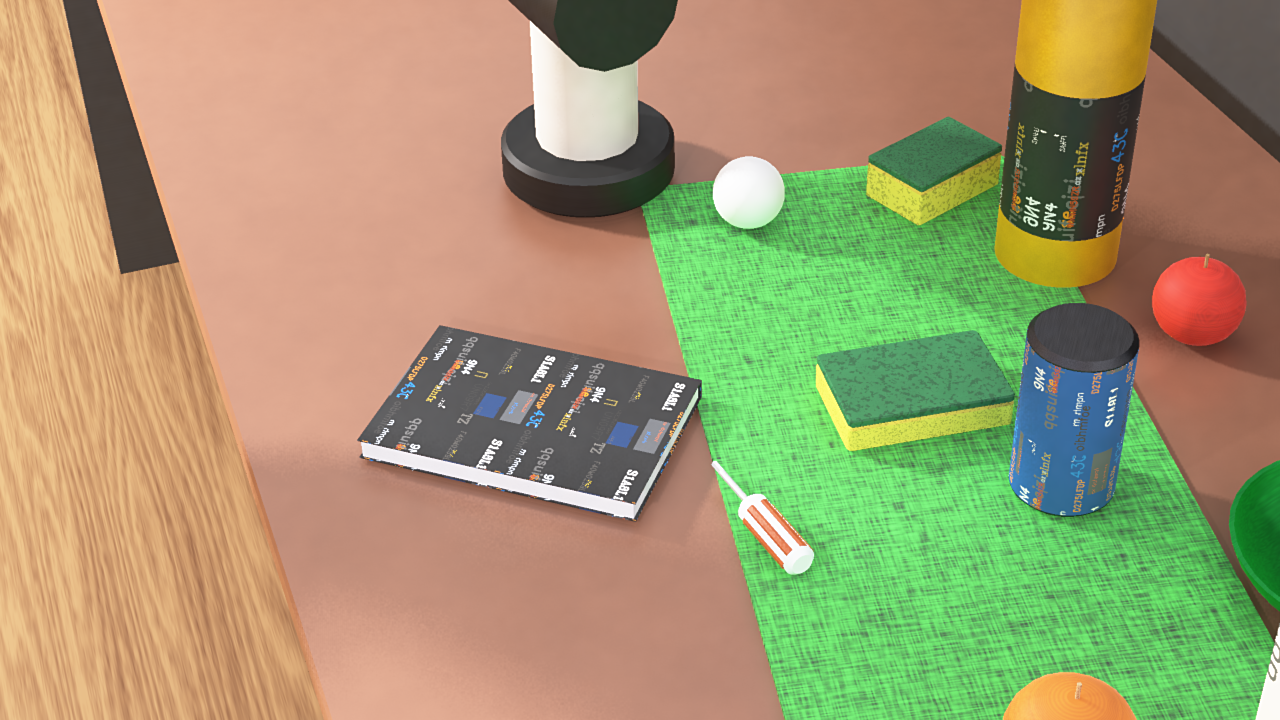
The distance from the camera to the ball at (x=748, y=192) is 1.48 meters.
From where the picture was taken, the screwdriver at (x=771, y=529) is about 1.23 meters away.
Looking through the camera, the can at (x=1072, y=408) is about 1.21 meters away.
